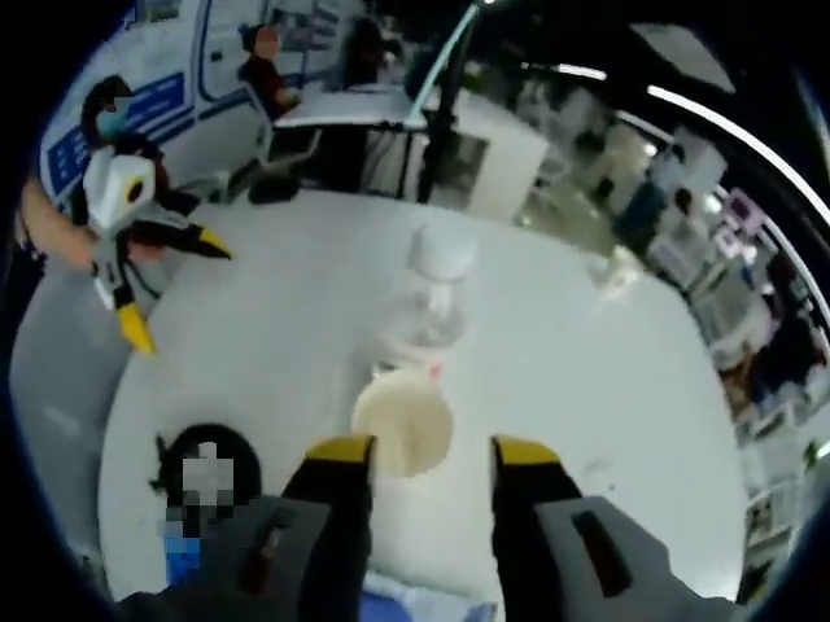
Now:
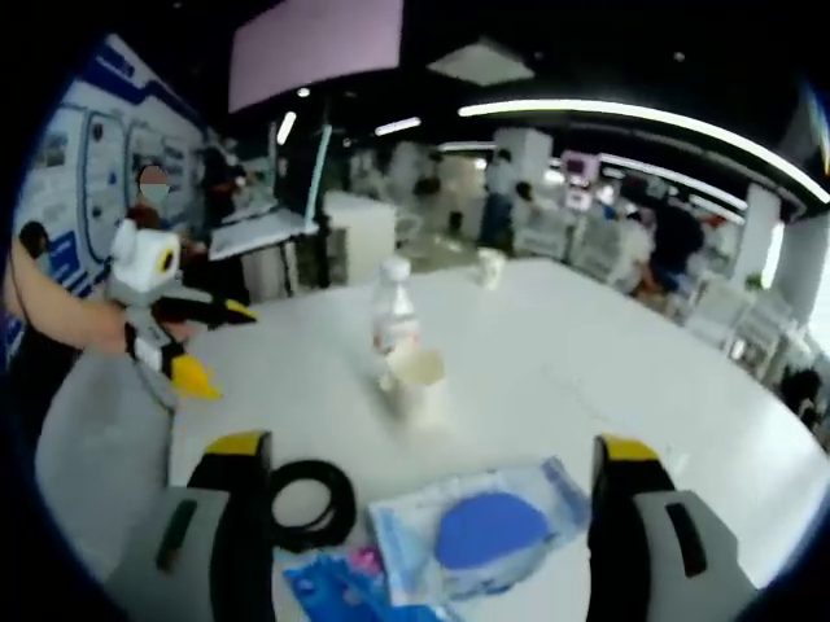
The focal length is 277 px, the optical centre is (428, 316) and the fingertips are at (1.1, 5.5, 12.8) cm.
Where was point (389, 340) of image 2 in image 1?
[391, 357]
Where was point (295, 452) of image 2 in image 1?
[227, 414]
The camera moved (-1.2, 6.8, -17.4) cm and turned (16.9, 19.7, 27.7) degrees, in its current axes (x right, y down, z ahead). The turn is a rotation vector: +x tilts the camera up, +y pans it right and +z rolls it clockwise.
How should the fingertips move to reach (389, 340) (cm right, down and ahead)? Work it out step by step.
In image 1: (391, 357)
Lens distortion: small
Corrected for the turn = (391, 357) rotated by (-16.9, -19.7, -27.7) degrees = (331, 496)
Shift in y = 496 - 340 = 156 px
Pixels from centre = 496 - 316 = 180 px
Depth = (focal length × move down - pixels from centre × move ahead) / shift = (277 × 6.8 - 180 × (-17.4)) / 156 = (1883.6 - (-3132)) / 156 = 5015.6 / 156 = 32.2 cm
Right of the camera = (x - centre x) × depth / focal length = (389 - 428) × 32.2 / 277 = -4.5 cm
Down from the camera = (y - centre y) × depth / focal length = (340 - 316) × 32.2 / 277 = 2.8 cm
From the fingertips = (right, down, depth) - fingertips = (-4.5, 2.8, 32.2) - (1.1, 5.5, 12.8) = (-5.6, -2.7, 19.4) cm
Between the fingers? no
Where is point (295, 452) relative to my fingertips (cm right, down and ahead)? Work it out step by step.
In image 1: (227, 414)
Lens distortion: too large to triangulate
Estimated depth ≈ 26.4 cm
Right of the camera ≈ -15.4 cm
Down from the camera ≈ 15.8 cm
From the fingertips = (right, down, depth) - fingertips = (-15.4, 15.8, 26.4) - (1.1, 5.5, 12.8) = (-16.5, 10.3, 13.6) cm
Between the fingers? no
